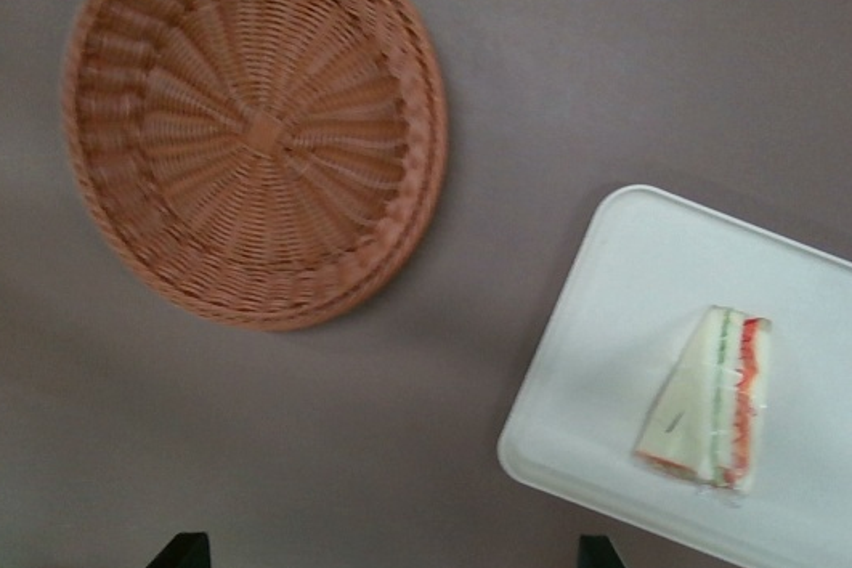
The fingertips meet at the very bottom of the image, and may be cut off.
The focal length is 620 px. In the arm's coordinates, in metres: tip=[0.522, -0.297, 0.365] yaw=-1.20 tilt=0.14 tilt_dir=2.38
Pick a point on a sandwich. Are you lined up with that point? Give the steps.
Sandwich: at (713, 400)
Where the gripper would land: (484, 309)
Gap right in the picture ≈ 0.167 m
Gap up in the picture ≈ -0.051 m
Picture right, in the arm's axes = (cos(yaw), sin(yaw)) = (cos(-1.20), sin(-1.20)) = (0.362, -0.932)
Picture up, in the arm's axes = (-sin(yaw), cos(yaw)) = (0.932, 0.362)
Move = gap right · picture right + gap up · picture up = 0.167 · (0.362, -0.932) + (-0.051) · (0.932, 0.362) = (0.013, -0.174) m
Target = tip + move = (0.522, -0.297) + (0.013, -0.174) = (0.535, -0.471) m
Distance to move = √(0.013² + (-0.174)²) = 0.174 m
Lined up (within 0.02 m)? 0.174 ≥ 0.02, so no
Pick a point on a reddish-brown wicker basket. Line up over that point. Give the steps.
Reddish-brown wicker basket: at (257, 127)
Where the gripper would land: (484, 309)
Gap right in the picture ≈ -0.178 m
Gap up in the picture ≈ 0.146 m
Picture right, in the arm's axes = (cos(yaw), sin(yaw)) = (cos(-1.20), sin(-1.20)) = (0.362, -0.932)
Picture up, in the arm's axes = (-sin(yaw), cos(yaw)) = (0.932, 0.362)
Move = gap right · picture right + gap up · picture up = -0.178 · (0.362, -0.932) + 0.146 · (0.932, 0.362) = (0.072, 0.219) m
Target = tip + move = (0.522, -0.297) + (0.072, 0.219) = (0.594, -0.078) m
Distance to move = √(0.072² + 0.219²) = 0.231 m
Lined up to begin with (within 0.02 m)? 0.231 ≥ 0.02, so no
